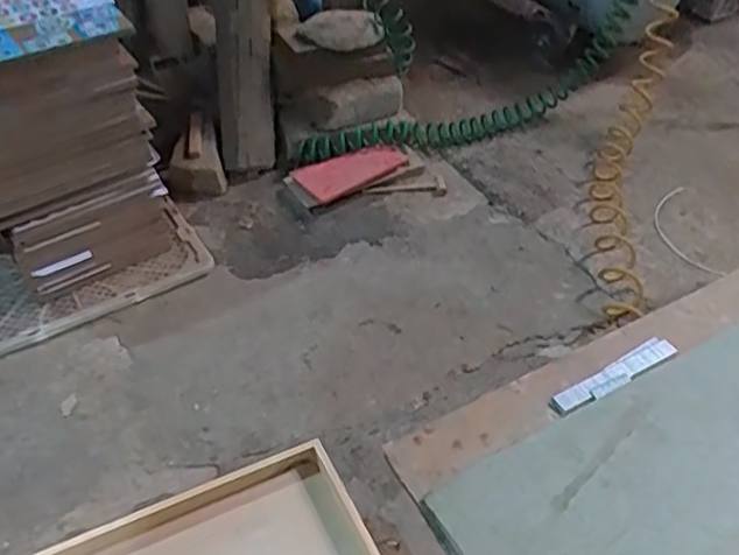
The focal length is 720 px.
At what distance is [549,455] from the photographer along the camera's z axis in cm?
49.9

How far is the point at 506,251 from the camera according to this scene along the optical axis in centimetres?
133.7

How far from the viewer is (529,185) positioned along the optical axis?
59.26 inches

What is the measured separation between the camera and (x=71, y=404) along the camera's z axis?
1.084 m

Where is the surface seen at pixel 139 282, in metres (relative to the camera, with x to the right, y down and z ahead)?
(-0.405, 0.009, 1.261)

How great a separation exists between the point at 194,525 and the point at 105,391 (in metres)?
0.373

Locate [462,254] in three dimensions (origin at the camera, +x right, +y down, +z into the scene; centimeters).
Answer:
(17.4, -4.3, 134.6)

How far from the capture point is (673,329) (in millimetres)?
588

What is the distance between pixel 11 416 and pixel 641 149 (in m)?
1.365

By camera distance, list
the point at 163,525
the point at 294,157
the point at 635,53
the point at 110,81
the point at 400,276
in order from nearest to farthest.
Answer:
the point at 163,525, the point at 110,81, the point at 400,276, the point at 294,157, the point at 635,53

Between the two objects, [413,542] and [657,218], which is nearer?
[413,542]

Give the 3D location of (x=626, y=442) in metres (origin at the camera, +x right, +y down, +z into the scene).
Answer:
(0.182, 0.117, 0.507)

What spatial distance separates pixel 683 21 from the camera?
1999 millimetres

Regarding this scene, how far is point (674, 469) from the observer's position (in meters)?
0.492

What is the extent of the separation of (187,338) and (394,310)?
35.1 cm

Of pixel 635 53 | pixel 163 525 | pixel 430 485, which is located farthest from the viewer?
pixel 635 53

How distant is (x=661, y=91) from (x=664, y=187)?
411mm

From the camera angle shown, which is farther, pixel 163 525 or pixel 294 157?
pixel 294 157

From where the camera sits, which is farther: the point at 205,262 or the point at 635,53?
the point at 635,53

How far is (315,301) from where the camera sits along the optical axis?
125.4 centimetres

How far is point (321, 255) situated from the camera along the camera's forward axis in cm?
134.0

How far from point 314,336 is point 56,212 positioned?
466 mm

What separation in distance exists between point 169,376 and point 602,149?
103.0 centimetres
